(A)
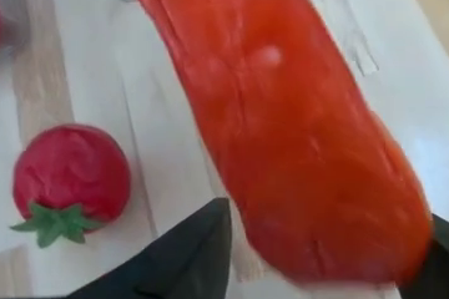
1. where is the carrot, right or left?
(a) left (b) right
b
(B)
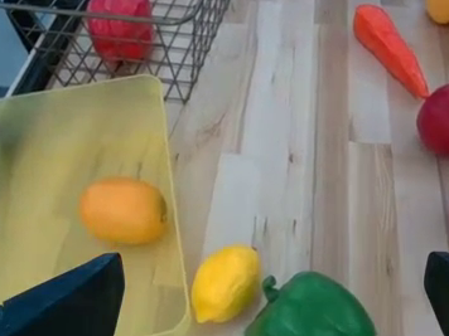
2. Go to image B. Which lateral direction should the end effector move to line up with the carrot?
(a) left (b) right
b
